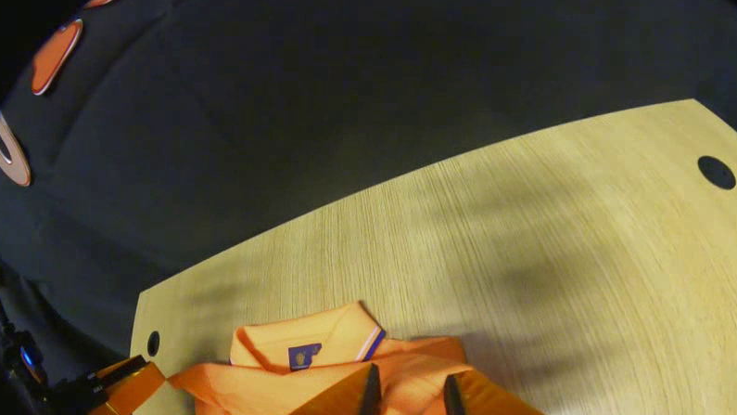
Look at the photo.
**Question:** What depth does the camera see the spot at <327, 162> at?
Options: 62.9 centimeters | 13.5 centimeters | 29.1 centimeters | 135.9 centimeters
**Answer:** 29.1 centimeters

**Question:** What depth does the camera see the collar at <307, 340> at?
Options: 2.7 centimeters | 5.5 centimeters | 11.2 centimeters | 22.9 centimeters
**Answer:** 22.9 centimeters

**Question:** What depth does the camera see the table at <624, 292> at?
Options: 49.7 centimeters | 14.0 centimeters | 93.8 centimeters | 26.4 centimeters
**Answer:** 14.0 centimeters

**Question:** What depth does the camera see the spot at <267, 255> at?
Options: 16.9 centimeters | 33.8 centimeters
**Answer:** 33.8 centimeters

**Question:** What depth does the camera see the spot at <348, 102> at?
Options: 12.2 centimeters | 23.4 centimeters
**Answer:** 23.4 centimeters

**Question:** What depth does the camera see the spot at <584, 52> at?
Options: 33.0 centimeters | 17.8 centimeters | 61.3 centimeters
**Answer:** 17.8 centimeters

